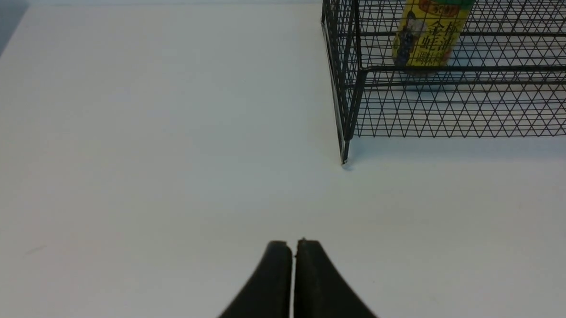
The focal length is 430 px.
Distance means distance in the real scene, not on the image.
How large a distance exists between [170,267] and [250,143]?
0.14 m

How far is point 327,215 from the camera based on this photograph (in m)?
0.36

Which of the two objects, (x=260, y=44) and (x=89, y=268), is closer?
(x=89, y=268)

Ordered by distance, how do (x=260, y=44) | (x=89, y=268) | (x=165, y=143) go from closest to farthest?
(x=89, y=268), (x=165, y=143), (x=260, y=44)

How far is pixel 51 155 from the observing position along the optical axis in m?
0.40

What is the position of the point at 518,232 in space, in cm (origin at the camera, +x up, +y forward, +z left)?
(-6.1, 35.7, -19.5)

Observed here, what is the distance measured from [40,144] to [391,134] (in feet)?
1.09

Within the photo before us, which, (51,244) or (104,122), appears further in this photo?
(104,122)

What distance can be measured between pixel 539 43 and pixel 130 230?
49.9cm

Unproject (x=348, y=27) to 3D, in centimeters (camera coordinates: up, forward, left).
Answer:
(10.9, 36.0, -5.4)

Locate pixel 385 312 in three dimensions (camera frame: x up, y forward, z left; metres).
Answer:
(-0.111, 0.312, -0.075)

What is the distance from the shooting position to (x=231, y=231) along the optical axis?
0.35 m

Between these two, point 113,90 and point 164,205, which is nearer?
point 164,205

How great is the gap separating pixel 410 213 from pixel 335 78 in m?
0.15

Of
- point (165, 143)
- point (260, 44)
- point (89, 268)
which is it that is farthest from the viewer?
point (260, 44)

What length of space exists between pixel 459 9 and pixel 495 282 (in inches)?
8.75

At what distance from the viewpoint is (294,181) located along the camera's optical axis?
38.4 centimetres

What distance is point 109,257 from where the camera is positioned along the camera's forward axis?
33.4cm

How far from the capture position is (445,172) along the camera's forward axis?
1.296 ft

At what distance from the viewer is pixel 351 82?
37.1 cm

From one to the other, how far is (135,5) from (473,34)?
1.362 feet

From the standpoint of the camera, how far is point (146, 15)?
538 mm

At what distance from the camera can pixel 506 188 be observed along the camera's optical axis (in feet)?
1.26
